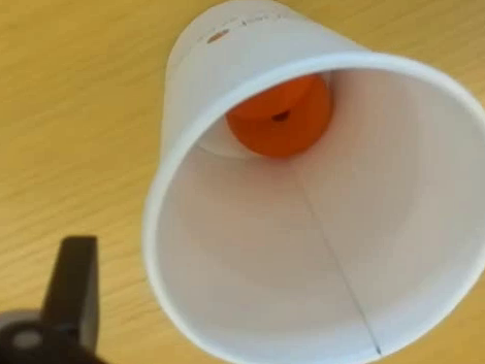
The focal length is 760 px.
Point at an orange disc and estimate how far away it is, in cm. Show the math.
Location: (279, 136)
Opposite edges: (241, 143), (331, 99)
Size in the image = sqrt((331 - 241)**2 + (143 - 99)**2) = 100 px
Real size ~ 3.6 cm
Depth = focal length * real size / size in the image = 760 * 3.6 / 100 = 27.4 cm
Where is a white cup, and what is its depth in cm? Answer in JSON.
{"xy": [320, 250], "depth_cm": 22.5}
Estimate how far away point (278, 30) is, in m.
0.20
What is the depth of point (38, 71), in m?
0.27
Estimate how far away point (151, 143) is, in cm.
28.9
